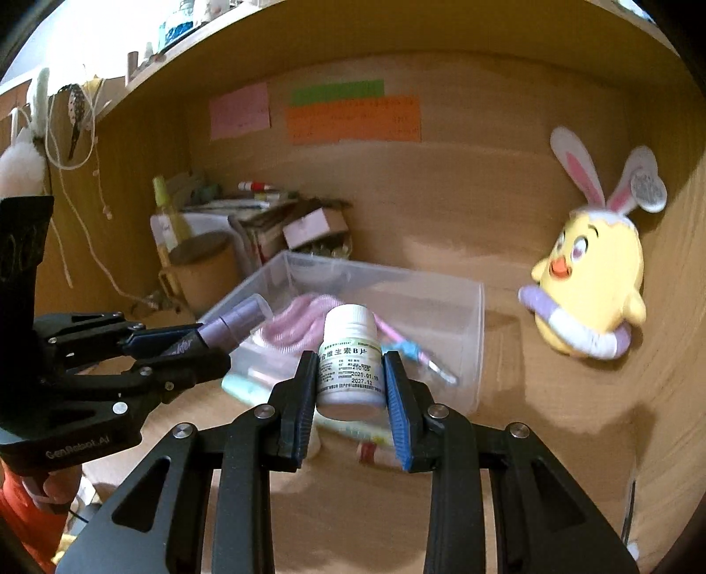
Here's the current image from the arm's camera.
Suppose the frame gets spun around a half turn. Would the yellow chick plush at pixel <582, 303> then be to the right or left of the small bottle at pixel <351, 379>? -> left
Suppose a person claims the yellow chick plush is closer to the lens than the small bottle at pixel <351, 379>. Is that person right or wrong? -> wrong
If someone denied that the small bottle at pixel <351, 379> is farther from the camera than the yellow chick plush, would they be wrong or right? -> right
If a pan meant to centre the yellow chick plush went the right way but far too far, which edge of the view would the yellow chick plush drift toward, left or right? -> left
